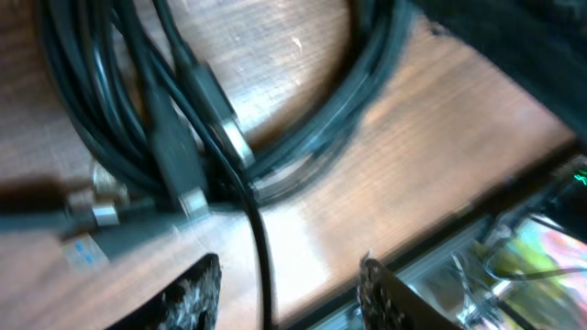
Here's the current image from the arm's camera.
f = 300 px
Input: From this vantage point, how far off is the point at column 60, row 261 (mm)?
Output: Approx. 115 mm.
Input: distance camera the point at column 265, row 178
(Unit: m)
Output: Approx. 0.134 m.
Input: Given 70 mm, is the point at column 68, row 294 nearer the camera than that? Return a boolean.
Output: False
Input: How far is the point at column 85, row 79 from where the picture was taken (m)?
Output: Approx. 0.074 m.
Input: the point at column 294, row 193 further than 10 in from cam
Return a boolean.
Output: False
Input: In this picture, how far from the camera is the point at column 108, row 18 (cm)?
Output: Approx. 7.2 cm.
